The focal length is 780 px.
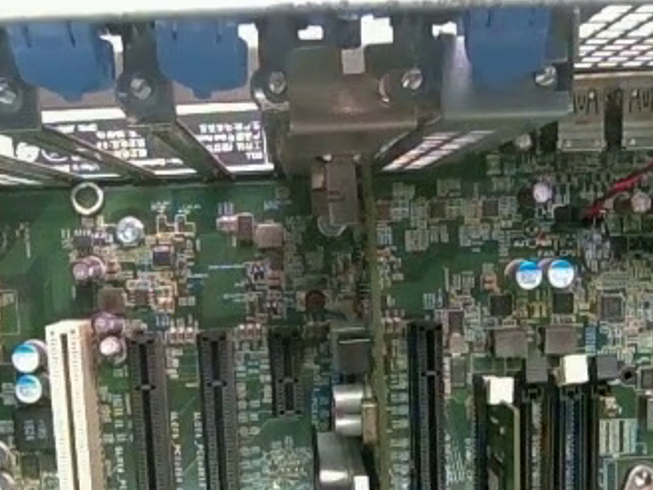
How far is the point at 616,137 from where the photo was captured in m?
0.219

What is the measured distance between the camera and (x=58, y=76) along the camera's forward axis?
0.110 m

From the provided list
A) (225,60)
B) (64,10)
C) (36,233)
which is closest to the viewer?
(64,10)

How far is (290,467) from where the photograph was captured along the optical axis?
0.753 ft

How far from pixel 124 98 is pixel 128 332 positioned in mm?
118

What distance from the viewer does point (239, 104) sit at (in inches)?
4.82

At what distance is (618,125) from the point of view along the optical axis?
0.219 meters

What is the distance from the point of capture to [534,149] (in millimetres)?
230

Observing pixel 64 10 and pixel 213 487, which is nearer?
pixel 64 10

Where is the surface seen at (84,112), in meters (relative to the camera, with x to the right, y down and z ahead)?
(-0.037, -0.020, 0.122)

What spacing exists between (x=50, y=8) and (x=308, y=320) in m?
0.160

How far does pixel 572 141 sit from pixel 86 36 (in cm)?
14.8

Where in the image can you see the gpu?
[346,483]

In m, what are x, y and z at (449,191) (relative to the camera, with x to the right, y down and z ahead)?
(0.036, -0.015, 0.231)

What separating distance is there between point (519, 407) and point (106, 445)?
0.401 ft

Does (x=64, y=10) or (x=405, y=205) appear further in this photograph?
(x=405, y=205)

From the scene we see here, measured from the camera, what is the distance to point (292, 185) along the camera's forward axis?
0.754 feet

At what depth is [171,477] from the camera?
227 mm

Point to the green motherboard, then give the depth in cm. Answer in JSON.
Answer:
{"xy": [249, 246], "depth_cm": 22.9}
